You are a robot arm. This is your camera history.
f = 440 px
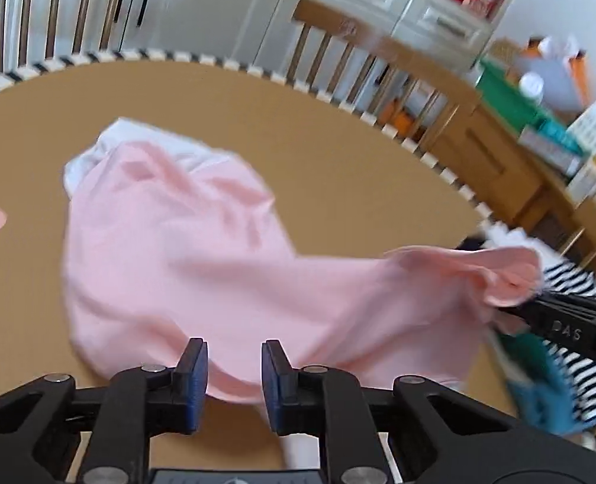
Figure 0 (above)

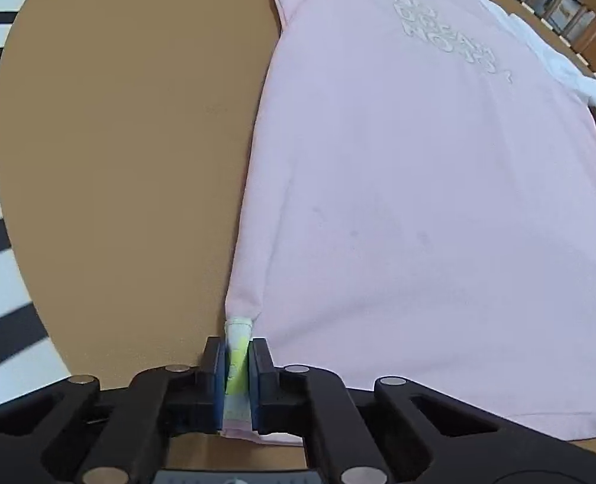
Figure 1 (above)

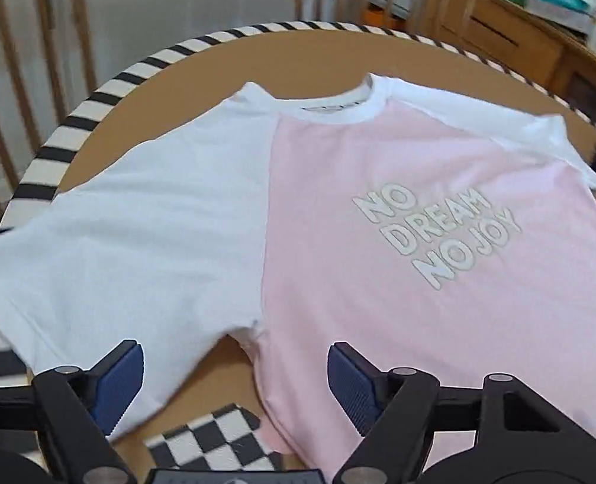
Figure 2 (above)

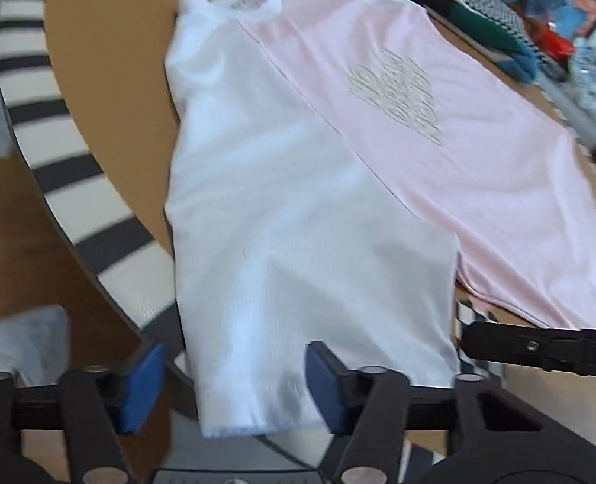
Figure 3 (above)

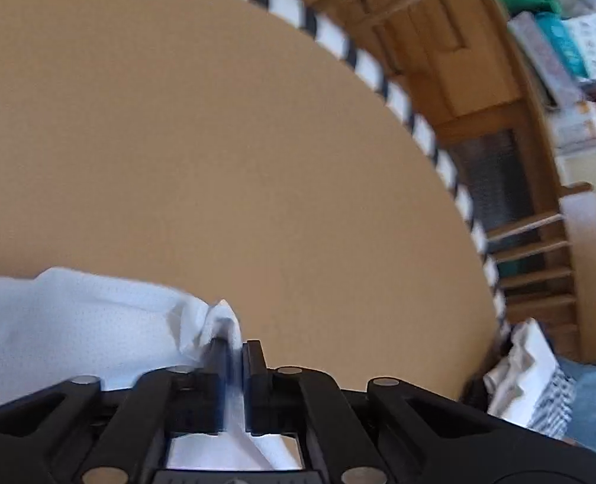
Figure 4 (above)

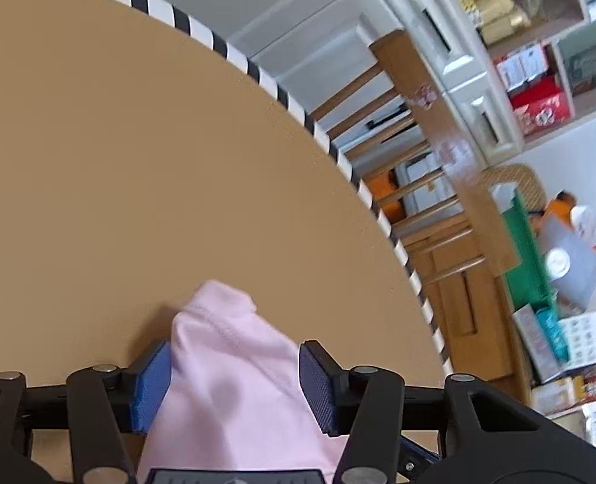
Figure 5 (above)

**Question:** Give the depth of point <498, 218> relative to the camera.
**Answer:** approximately 77.7 cm

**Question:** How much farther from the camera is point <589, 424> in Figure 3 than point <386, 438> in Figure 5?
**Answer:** 21.6 cm

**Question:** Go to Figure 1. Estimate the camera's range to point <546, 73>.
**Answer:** approximately 48.3 cm

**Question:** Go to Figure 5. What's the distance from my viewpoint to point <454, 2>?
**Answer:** approximately 99.3 cm

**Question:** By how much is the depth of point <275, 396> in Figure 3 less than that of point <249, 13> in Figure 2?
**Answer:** 106.2 cm

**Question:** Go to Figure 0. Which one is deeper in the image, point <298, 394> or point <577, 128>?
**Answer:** point <577, 128>

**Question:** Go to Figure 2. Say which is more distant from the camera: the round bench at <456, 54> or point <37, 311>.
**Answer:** the round bench at <456, 54>

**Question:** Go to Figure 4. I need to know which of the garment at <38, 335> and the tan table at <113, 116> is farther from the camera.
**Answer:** the tan table

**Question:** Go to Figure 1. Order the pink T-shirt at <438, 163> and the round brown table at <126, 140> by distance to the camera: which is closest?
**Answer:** the round brown table

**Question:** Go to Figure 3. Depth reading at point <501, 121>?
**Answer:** approximately 51.5 cm

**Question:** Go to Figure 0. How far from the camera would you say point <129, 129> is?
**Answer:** approximately 46.4 cm

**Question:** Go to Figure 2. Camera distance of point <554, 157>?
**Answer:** approximately 47.5 cm

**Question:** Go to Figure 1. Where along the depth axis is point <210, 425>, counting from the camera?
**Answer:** approximately 9.8 cm

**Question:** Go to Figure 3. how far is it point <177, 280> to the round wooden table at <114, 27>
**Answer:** approximately 20.6 cm

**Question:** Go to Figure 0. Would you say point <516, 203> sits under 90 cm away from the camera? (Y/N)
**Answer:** N

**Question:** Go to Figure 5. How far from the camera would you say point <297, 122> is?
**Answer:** approximately 44.3 cm

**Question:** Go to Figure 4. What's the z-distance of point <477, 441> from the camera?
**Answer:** approximately 7.0 cm

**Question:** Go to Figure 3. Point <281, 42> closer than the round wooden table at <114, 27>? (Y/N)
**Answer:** N

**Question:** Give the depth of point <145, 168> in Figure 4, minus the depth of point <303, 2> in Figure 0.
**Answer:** -68.3 cm

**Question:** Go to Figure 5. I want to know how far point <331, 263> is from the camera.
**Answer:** approximately 39.2 cm

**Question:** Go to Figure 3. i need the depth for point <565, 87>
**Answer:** approximately 133.0 cm

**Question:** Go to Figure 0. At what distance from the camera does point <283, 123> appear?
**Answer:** approximately 66.0 cm

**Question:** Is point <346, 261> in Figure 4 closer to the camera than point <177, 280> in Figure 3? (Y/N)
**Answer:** N

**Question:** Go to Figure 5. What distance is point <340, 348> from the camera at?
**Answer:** approximately 35.0 cm

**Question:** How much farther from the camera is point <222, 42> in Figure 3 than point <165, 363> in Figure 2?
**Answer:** 7.9 cm

